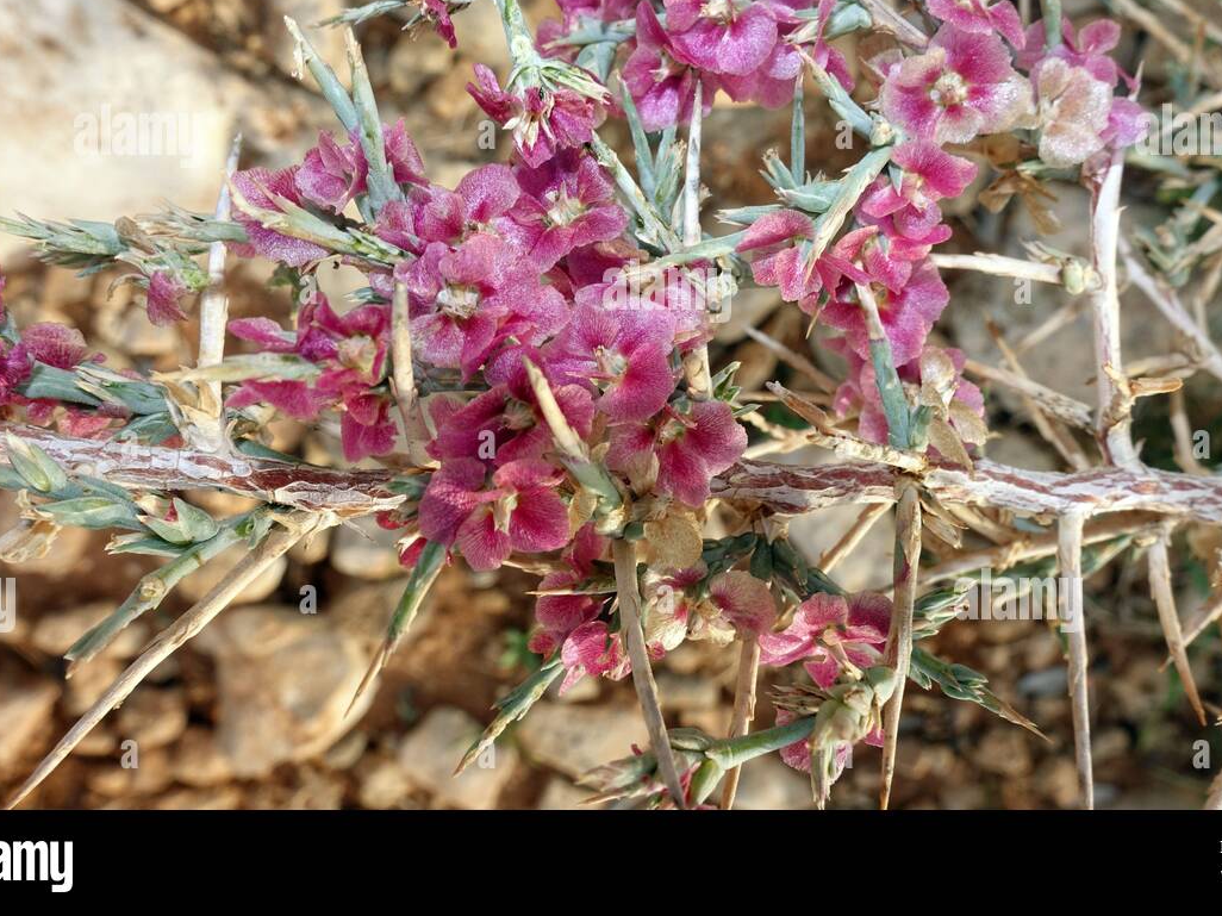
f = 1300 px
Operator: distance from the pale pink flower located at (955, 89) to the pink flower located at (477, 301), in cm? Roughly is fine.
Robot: 3
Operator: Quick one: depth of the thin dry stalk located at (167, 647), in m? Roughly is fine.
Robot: 0.07
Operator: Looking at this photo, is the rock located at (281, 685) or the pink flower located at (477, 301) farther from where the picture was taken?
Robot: rock
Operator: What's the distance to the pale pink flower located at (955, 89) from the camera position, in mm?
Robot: 80
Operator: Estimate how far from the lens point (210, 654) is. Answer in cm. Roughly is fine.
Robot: 16
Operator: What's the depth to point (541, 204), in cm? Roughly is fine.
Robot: 8
